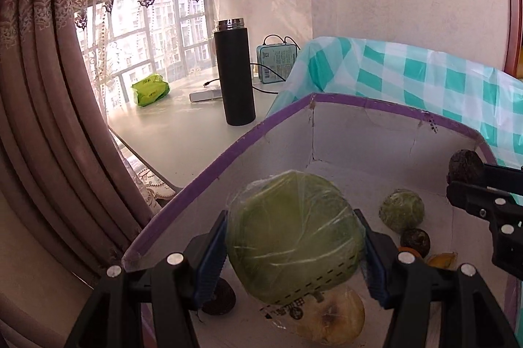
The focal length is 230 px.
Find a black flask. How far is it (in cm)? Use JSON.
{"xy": [230, 37], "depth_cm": 35.7}
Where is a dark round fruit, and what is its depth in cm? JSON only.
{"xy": [413, 238], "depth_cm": 21.6}
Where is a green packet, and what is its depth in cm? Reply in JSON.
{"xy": [149, 90], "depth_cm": 63.1}
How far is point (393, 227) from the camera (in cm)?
24.8
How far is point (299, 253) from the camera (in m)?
0.085
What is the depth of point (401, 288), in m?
0.061
